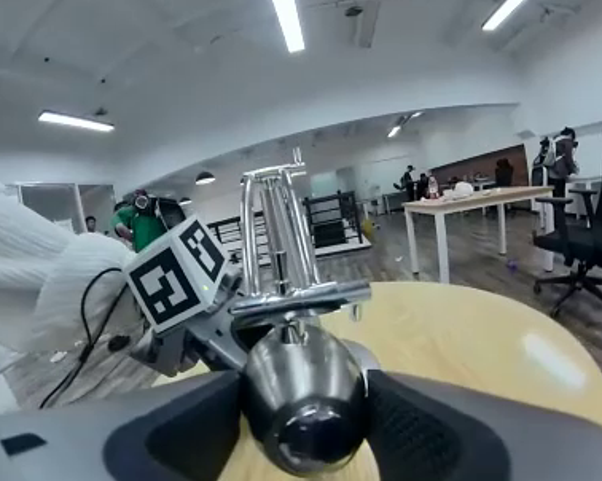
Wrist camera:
In this image, the depth of the point at (x=292, y=96) is roughly 3.8 m.
Taking depth into account, the point at (x=96, y=121) and the point at (x=292, y=96) are 3.1 m apart.
The picture puts the point at (x=322, y=78) at a depth of 3.7 m.
Of the point at (x=379, y=164) and the point at (x=96, y=121), the camera is farther from the point at (x=379, y=164).
